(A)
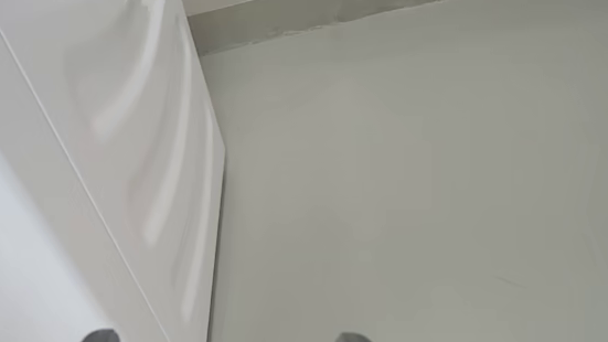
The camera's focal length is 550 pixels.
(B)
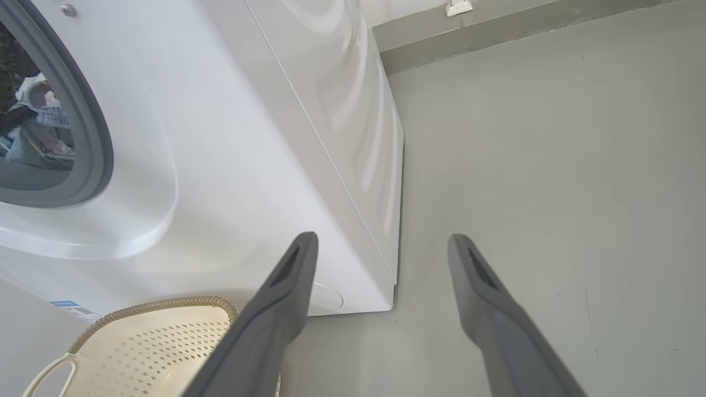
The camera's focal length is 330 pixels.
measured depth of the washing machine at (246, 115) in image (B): 219 millimeters.
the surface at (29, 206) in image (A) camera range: 223 millimeters.
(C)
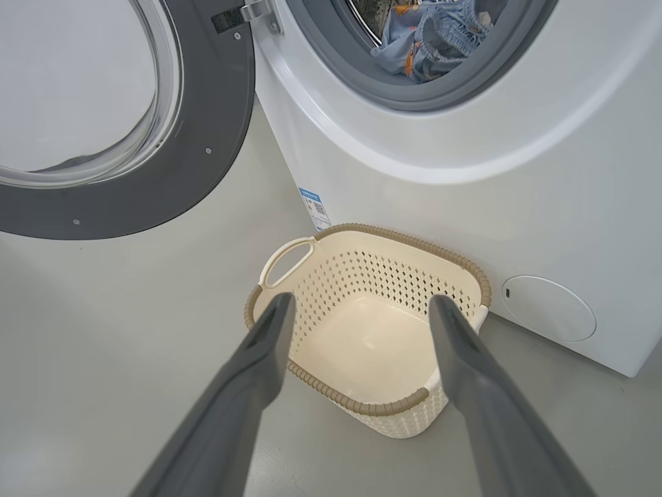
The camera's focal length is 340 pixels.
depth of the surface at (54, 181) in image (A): 245 millimeters.
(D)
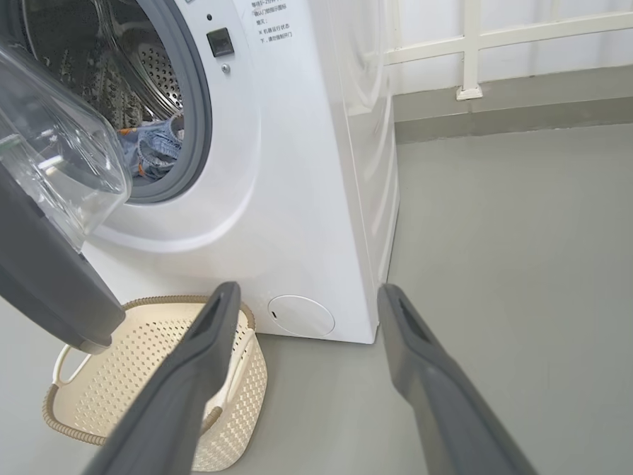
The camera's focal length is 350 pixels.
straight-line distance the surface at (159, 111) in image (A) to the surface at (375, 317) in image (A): 244 millimeters.
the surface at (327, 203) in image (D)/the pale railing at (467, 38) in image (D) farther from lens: The pale railing at (467, 38) in image (D).
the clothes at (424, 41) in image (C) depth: 306 millimeters.
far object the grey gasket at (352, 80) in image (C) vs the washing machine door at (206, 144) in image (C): The washing machine door.
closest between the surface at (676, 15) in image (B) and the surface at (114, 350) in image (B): The surface at (114, 350) in image (B).
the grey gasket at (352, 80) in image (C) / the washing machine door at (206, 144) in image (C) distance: 205 millimeters.
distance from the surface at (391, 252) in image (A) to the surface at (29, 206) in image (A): 352 millimeters.
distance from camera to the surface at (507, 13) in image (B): 726 millimeters.
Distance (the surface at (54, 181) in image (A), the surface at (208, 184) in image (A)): 302 millimeters.
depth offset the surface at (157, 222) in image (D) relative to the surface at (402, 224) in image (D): -245 millimeters.
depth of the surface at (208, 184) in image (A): 547 millimeters.
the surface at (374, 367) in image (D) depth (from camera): 486 millimeters.
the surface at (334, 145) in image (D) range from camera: 313 millimeters.
